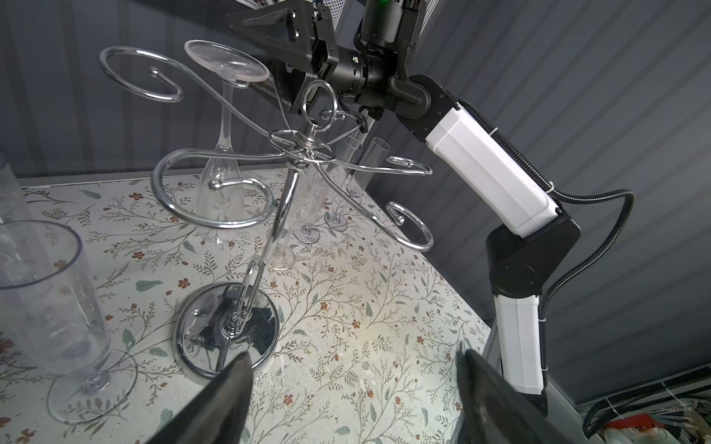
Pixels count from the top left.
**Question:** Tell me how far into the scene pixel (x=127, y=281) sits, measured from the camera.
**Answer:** 36.8 cm.

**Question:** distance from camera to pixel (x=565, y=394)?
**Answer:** 69.2 cm.

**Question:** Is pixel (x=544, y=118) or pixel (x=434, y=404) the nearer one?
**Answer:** Pixel (x=434, y=404).

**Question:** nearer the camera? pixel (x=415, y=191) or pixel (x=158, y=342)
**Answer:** Pixel (x=158, y=342).

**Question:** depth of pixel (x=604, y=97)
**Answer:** 53.4 cm.

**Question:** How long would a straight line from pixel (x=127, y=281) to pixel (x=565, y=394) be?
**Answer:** 104.4 cm.

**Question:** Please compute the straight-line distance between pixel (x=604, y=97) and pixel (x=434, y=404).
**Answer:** 69.8 cm.

